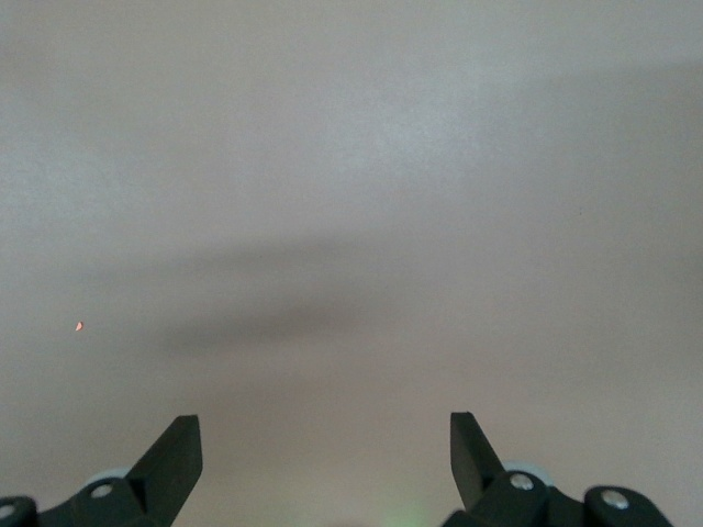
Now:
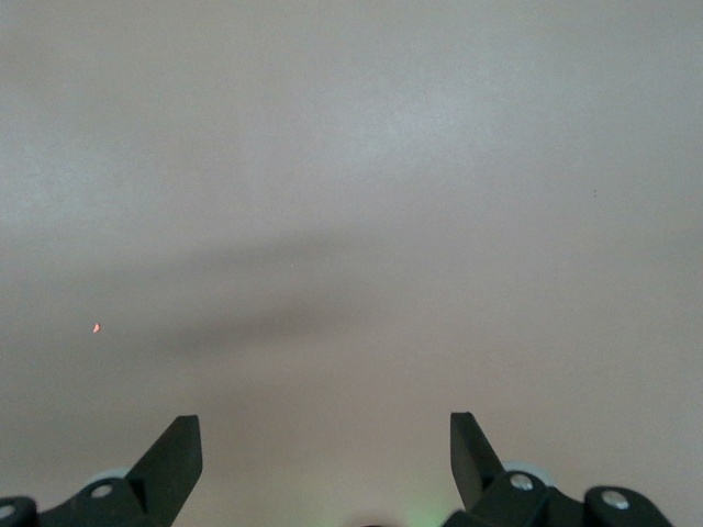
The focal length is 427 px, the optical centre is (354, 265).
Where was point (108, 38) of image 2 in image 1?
[101, 40]
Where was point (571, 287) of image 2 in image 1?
[554, 302]
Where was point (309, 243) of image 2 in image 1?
[294, 249]
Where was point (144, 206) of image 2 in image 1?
[131, 207]
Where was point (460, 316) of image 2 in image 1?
[442, 328]
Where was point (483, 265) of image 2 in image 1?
[467, 277]
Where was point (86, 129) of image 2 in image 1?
[76, 128]
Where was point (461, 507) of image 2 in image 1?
on the gripper
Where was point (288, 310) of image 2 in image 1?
[271, 315]
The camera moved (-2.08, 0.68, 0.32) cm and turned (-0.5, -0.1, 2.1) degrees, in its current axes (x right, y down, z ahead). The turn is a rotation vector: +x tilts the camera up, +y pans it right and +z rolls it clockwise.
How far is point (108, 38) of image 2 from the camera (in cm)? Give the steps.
Match in image 1: (101, 40)
Lens distortion: small
Without the rotation = (101, 40) rotated by (0.5, 0.1, -2.1) degrees = (93, 45)
Shift in x = 93 - 108 = -15 px
Pixels from centre = 93 - 354 = -261 px
Depth = (focal length * move right - pixels from centre * move ahead) / shift = (427 * (-2.08) - (-261) * 0.32) / (-15) = (-888.16 - (-83.52)) / (-15) = -804.64 / (-15) = 53.6 cm
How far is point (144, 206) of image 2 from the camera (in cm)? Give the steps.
Match in image 1: (131, 207)
Lens distortion: small
Without the rotation = (131, 207) rotated by (0.5, 0.1, -2.1) degrees = (130, 211)
Shift in x = 130 - 144 = -14 px
Pixels from centre = 130 - 354 = -224 px
Depth = (focal length * move right - pixels from centre * move ahead) / shift = (427 * (-2.08) - (-224) * 0.32) / (-14) = (-888.16 - (-71.68)) / (-14) = -816.48 / (-14) = 58.3 cm
